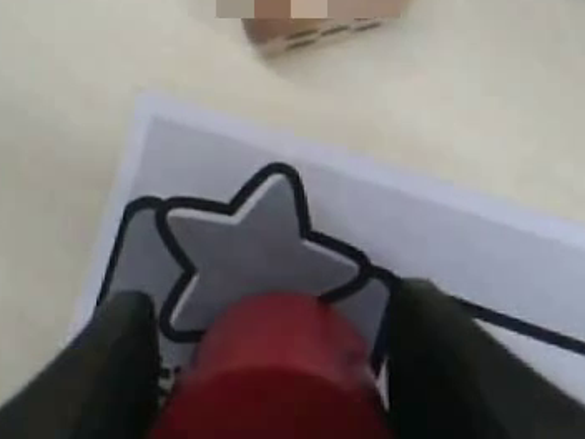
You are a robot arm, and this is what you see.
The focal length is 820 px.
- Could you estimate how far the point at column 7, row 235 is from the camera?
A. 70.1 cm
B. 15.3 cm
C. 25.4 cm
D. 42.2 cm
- B
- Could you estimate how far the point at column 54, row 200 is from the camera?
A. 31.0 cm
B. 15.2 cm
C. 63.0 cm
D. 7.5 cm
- B
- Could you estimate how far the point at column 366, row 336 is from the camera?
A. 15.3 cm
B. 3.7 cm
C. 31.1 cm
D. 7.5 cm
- A
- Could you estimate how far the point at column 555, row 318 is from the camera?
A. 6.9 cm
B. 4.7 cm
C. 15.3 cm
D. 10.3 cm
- C
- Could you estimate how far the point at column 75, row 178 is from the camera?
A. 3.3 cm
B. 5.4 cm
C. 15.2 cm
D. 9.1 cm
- C
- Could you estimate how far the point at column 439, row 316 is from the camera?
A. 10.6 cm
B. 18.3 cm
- A
